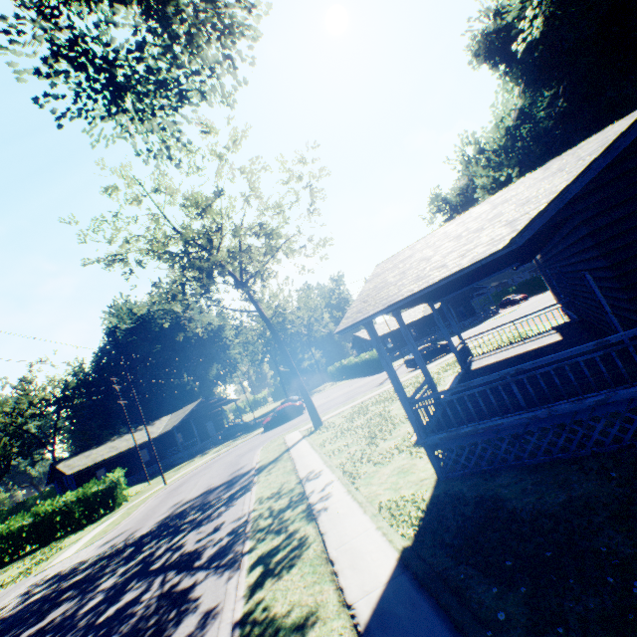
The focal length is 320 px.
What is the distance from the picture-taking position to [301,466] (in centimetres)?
1448

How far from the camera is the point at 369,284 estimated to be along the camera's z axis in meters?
11.1

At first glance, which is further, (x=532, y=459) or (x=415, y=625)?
(x=532, y=459)

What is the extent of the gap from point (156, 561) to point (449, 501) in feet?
34.3

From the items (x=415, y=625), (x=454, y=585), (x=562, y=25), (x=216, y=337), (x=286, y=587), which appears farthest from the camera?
(x=216, y=337)

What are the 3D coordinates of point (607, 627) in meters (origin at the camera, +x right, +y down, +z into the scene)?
(3.13, 3.34, 3.45)

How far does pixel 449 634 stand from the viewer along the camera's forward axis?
4.02 meters

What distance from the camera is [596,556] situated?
4227 millimetres

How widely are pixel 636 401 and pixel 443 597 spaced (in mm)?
5059

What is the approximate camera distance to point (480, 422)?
7441mm

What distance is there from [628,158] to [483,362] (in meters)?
10.1

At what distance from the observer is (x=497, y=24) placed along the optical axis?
22.7 metres

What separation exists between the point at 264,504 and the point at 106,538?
42.1ft

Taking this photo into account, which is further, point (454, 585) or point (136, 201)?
point (136, 201)

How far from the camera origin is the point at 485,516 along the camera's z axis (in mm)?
5914

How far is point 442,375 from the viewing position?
2062cm

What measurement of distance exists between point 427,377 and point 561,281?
7999mm

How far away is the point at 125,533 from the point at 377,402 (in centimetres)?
1609

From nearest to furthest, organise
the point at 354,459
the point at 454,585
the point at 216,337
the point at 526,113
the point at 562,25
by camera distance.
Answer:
the point at 454,585 → the point at 354,459 → the point at 562,25 → the point at 526,113 → the point at 216,337

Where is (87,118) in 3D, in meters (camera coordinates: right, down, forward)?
(-10.34, -8.92, 14.23)

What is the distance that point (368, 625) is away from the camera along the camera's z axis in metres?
4.67

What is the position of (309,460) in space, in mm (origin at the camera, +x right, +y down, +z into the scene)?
(-441, 6621, 14867)

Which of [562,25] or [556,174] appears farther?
[562,25]
